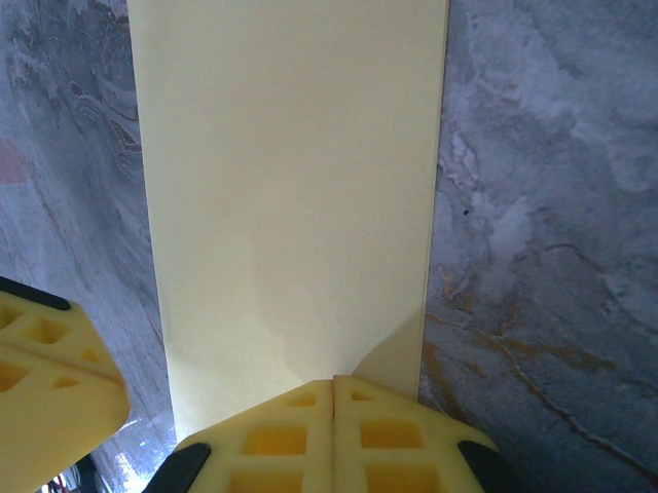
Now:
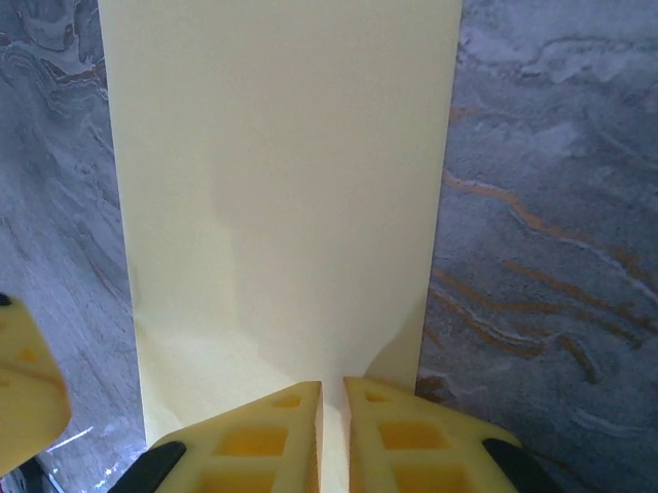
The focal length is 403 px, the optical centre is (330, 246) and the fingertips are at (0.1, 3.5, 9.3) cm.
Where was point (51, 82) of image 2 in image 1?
[120, 145]
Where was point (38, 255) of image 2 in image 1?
[100, 292]
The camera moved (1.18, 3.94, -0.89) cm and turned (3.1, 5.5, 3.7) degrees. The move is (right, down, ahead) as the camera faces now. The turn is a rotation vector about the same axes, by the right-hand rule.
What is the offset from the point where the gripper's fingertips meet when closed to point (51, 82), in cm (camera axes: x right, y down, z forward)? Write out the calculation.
In image 1: (120, 145)
Lens distortion: small
Without the rotation = (120, 145) rotated by (-3.1, -5.5, -3.7) degrees = (65, 178)
Disparity in y = 178 - 82 = 96 px
Pixels from centre = 178 - 246 = -68 px
Depth = (focal length × move down - pixels from centre × move ahead) / disparity = (403 × 3.94 - (-68) × (-0.89)) / 96 = (1587.82 - 60.52) / 96 = 1527.3 / 96 = 15.9 cm
Right of the camera ≈ -11.1 cm
Down from the camera ≈ -6.6 cm
Offset = (right, down, depth) - fingertips = (-11.1, -6.6, 15.9) - (0.1, 3.5, 9.3) = (-11.2, -10.1, 6.6) cm
Between the fingers? no
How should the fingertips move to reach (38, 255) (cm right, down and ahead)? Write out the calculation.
In image 1: (100, 292)
Lens distortion: small
Without the rotation = (100, 292) rotated by (-3.1, -5.5, -3.7) degrees = (48, 335)
Disparity in y = 335 - 255 = 80 px
Pixels from centre = 335 - 246 = 89 px
Depth = (focal length × move down - pixels from centre × move ahead) / disparity = (403 × 3.94 - 89 × (-0.89)) / 80 = (1587.82 - (-79.21)) / 80 = 1667.03 / 80 = 20.8 cm
Right of the camera ≈ -15.3 cm
Down from the camera ≈ 0.4 cm
Offset = (right, down, depth) - fingertips = (-15.3, 0.4, 20.8) - (0.1, 3.5, 9.3) = (-15.4, -3.1, 11.5) cm
Between the fingers? no
